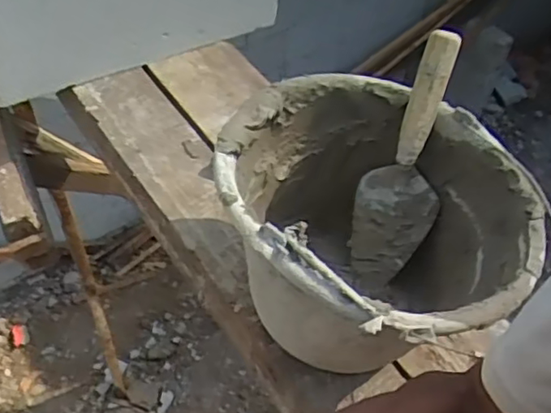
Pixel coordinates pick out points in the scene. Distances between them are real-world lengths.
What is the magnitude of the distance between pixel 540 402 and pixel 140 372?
2.530 metres

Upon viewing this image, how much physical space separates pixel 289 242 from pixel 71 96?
0.549 meters

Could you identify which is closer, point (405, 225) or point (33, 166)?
point (405, 225)

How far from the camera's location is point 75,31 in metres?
0.823

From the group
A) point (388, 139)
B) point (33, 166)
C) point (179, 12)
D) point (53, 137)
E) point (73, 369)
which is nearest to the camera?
point (388, 139)

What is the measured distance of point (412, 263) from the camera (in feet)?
2.211

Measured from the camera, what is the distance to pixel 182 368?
2683mm

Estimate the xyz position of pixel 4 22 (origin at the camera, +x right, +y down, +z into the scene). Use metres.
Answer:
(-0.341, -0.232, 0.752)

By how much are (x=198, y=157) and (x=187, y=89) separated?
5.53 inches

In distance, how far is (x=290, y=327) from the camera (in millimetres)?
590

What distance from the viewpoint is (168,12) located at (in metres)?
0.881

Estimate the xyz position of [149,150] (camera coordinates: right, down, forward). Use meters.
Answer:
(-0.168, -0.075, 0.807)

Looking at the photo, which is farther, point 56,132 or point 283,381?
point 56,132

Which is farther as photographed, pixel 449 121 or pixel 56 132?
pixel 56 132

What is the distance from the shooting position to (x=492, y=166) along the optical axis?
1.912 ft

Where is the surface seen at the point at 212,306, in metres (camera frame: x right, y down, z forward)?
(-0.076, 0.120, 0.727)

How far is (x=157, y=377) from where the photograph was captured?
2.651 m

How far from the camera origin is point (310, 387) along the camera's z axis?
63.0 centimetres

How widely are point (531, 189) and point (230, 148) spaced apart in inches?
10.78

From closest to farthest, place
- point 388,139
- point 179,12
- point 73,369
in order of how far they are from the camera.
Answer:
point 388,139 → point 179,12 → point 73,369

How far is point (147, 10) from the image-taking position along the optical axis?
2.830 feet

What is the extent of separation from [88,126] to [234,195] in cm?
44.6

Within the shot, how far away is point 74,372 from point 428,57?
2.522 m
